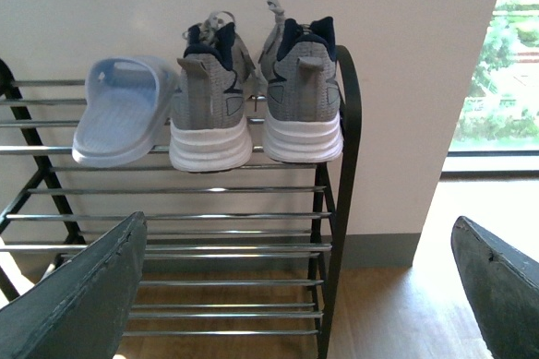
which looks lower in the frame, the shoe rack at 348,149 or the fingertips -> the fingertips
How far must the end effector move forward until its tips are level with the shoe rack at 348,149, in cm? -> 22.2
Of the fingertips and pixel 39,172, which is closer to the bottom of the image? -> the fingertips
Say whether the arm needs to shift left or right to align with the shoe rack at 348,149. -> right
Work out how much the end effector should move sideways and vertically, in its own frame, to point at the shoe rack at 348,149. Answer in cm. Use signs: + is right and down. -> 6.5, 10.9
